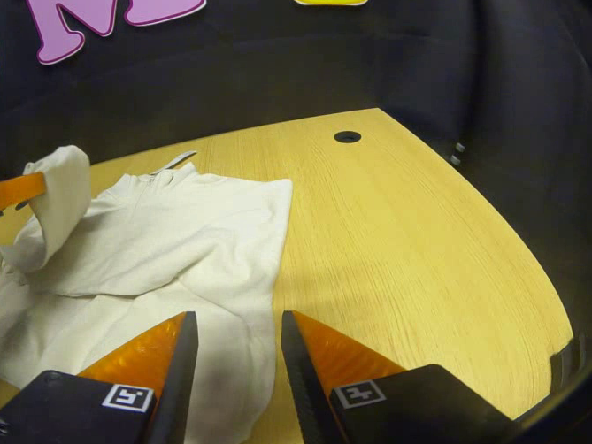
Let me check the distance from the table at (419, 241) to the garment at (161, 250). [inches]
5.3 inches
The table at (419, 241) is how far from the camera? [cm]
13.6 centimeters
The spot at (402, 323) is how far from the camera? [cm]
10.6 centimeters
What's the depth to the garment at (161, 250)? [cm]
13.8 centimeters
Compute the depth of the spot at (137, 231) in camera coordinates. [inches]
6.2 inches
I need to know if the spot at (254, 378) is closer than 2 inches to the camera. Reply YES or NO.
NO
